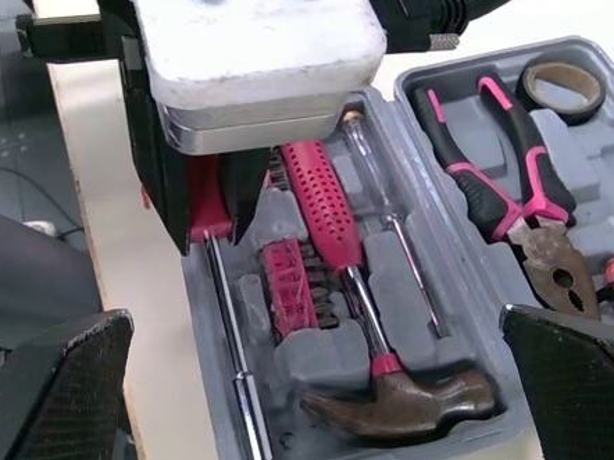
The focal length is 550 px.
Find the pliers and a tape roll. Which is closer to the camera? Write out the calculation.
Pliers: at (554, 267), depth ≈ 23.6 cm
Tape roll: at (567, 75), depth ≈ 29.7 cm
Depths: 23.6 < 29.7
Closer to the camera: pliers
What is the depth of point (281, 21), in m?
0.100
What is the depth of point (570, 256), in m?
0.238
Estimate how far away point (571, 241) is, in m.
0.245
